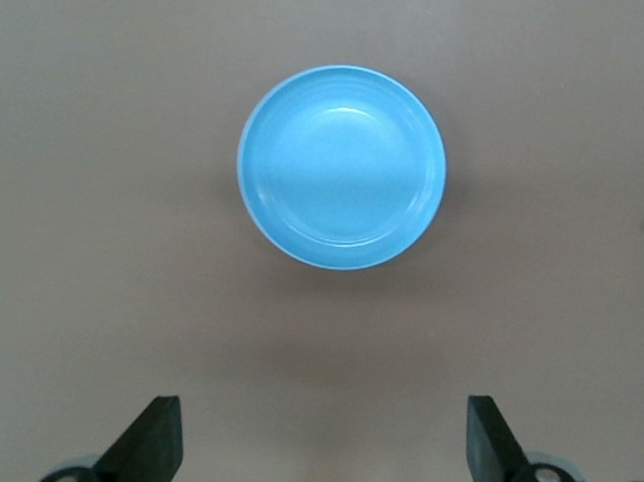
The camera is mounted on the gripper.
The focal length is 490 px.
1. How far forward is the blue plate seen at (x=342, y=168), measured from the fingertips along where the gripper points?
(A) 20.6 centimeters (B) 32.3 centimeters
B
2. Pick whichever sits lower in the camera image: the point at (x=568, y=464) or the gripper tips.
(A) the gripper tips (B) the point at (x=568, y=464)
B
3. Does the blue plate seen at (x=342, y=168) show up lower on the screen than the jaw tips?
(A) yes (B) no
B
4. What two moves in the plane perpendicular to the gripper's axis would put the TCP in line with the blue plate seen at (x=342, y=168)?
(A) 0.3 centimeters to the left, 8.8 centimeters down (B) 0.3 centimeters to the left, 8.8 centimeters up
B
